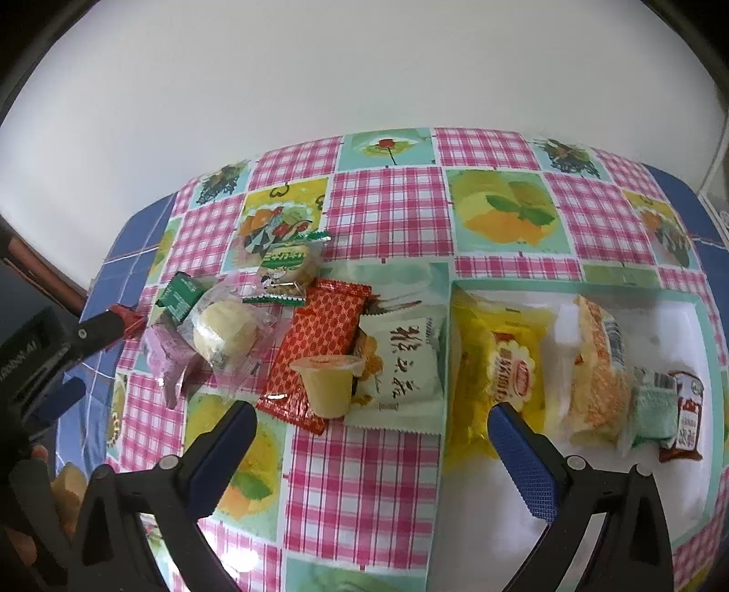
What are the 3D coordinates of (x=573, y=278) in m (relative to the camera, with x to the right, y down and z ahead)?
(0.182, -0.037, 0.200)

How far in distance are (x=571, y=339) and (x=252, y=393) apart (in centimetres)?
26.4

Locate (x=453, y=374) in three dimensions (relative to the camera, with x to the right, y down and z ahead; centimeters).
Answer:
(5.1, 3.3, 16.2)

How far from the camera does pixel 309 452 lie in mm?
188

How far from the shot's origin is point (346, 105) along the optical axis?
11.33 inches

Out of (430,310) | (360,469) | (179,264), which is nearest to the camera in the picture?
(360,469)

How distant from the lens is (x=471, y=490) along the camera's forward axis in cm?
15.3

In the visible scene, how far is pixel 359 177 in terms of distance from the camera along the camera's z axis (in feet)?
0.944

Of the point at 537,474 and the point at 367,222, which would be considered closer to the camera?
the point at 537,474

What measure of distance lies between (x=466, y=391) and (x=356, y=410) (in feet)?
0.243

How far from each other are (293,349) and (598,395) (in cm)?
22.1

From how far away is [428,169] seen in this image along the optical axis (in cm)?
27.6

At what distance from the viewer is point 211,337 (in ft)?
0.638

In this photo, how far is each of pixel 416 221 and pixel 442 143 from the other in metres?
0.139

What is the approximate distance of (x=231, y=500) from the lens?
178 mm

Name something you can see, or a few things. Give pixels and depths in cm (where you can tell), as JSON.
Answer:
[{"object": "red-orange wrapper", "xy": [321, 337], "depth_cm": 21.4}, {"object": "jelly cup", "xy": [328, 385], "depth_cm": 17.2}, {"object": "yellow packet", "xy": [506, 359], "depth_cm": 14.5}, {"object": "clear tray", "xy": [697, 318]}, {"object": "round cookie pack", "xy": [286, 264], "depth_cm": 23.0}, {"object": "white packet", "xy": [401, 364], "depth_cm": 18.4}]

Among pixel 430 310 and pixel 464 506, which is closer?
pixel 464 506

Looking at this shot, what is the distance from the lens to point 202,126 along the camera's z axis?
301 mm
